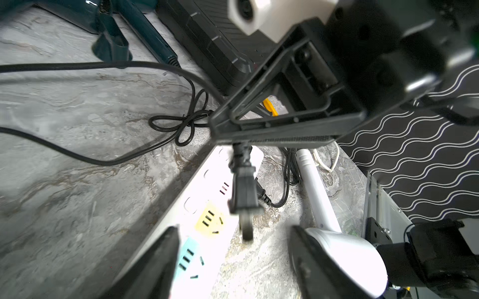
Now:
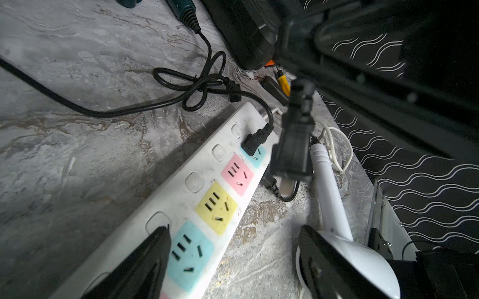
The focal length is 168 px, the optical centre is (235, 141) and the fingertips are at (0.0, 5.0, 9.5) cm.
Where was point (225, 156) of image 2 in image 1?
[215, 178]
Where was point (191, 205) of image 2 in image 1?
[191, 224]
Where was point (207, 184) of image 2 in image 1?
[202, 204]
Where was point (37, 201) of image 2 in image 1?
[72, 241]
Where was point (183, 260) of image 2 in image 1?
[189, 269]
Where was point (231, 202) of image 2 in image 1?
[225, 216]
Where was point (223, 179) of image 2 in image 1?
[216, 198]
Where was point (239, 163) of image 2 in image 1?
[229, 182]
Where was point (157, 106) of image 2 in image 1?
[155, 147]
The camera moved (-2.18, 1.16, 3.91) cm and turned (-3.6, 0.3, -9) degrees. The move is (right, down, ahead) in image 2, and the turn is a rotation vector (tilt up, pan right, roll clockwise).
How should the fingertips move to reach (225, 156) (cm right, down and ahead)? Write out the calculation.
Same point in image 1: (215, 178)
Lens distortion: small
With the camera's turn undone = (215, 178) rotated by (3.6, -0.3, 9) degrees = (210, 164)
Disparity in x = 210 - 225 = -15 px
Pixels from centre = 210 - 235 = -25 px
Depth = (focal length * move right - pixels from centre * move ahead) / disparity = (168 * (-2.18) - (-25) * 3.91) / (-15) = (-366.24 - (-97.75)) / (-15) = -268.49 / (-15) = 17.9 cm
Right of the camera = (x - centre x) * depth / focal length = (225 - 235) * 17.9 / 168 = -1.1 cm
Down from the camera = (y - centre y) * depth / focal length = (156 - 141) * 17.9 / 168 = 1.6 cm
From the fingertips = (right, down, depth) - fingertips = (-1.1, 1.6, 17.9) - (0.0, 5.0, 9.5) = (-1.1, -3.4, 8.4) cm
Between the fingers? no
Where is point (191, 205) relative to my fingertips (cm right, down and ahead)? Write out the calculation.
Same point in image 1: (191, 224)
Lens distortion: small
With the camera's turn undone = (191, 224) rotated by (3.6, -0.3, 9) degrees = (180, 204)
Disparity in x = 180 - 191 = -11 px
Pixels from centre = 180 - 235 = -55 px
Depth = (focal length * move right - pixels from centre * move ahead) / disparity = (168 * (-2.18) - (-55) * 3.91) / (-11) = (-366.24 - (-215.05)) / (-11) = -151.19 / (-11) = 13.7 cm
Right of the camera ~ -3.6 cm
Down from the camera ~ 4.9 cm
From the fingertips = (right, down, depth) - fingertips = (-3.6, 4.9, 13.7) - (0.0, 5.0, 9.5) = (-3.6, -0.1, 4.2) cm
Between the fingers? no
